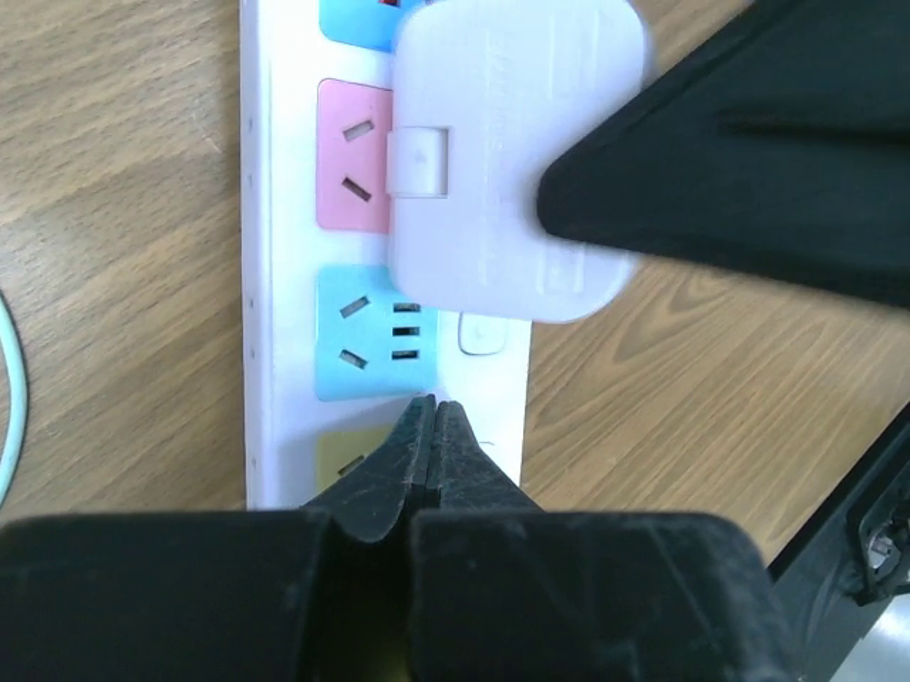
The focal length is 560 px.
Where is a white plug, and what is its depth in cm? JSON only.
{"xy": [504, 81], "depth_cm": 10.7}
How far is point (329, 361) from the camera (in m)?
0.135
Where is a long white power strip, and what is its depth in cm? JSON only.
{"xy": [336, 365], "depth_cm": 13.6}
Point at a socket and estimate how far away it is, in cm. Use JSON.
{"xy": [374, 334], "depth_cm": 13.9}
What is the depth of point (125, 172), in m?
0.133
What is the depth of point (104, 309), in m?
0.135
